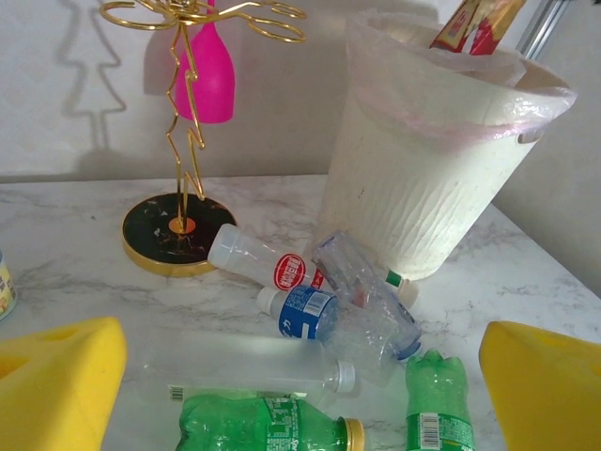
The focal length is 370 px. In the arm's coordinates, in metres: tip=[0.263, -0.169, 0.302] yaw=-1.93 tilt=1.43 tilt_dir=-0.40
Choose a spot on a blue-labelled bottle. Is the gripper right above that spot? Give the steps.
Blue-labelled bottle: at (305, 313)
Spot straight below the gripper: below the image
Offset right in the image ≈ 0.054 m
Offset up in the image ≈ 0.193 m
Image right, in the arm's axes = (cos(yaw), sin(yaw)) = (cos(-1.93), sin(-1.93)) = (-0.352, -0.936)
Image up, in the arm's axes = (-sin(yaw), cos(yaw)) = (0.936, -0.352)
Move = offset right * image right + offset up * image up = 0.054 * (-0.352, -0.936) + 0.193 * (0.936, -0.352) = (0.162, -0.118) m
Target = tip + move = (0.263, -0.169) + (0.162, -0.118) = (0.425, -0.287) m
Distance to move = sqrt(0.162^2 + (-0.118)^2) = 0.200 m
Lined up (within 0.02 m)? 0.200 >= 0.02, so no
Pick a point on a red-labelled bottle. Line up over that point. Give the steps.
Red-labelled bottle: at (254, 258)
Spot straight below the gripper: below the image
Offset right in the image ≈ -0.007 m
Offset up in the image ≈ 0.269 m
Image right, in the arm's axes = (cos(yaw), sin(yaw)) = (cos(-1.93), sin(-1.93)) = (-0.352, -0.936)
Image up, in the arm's axes = (-sin(yaw), cos(yaw)) = (0.936, -0.352)
Move = offset right * image right + offset up * image up = -0.007 * (-0.352, -0.936) + 0.269 * (0.936, -0.352) = (0.254, -0.088) m
Target = tip + move = (0.263, -0.169) + (0.254, -0.088) = (0.517, -0.257) m
Distance to move = sqrt(0.254^2 + (-0.088)^2) = 0.269 m
Lined up before the move (within 0.02 m)? 0.269 >= 0.02, so no
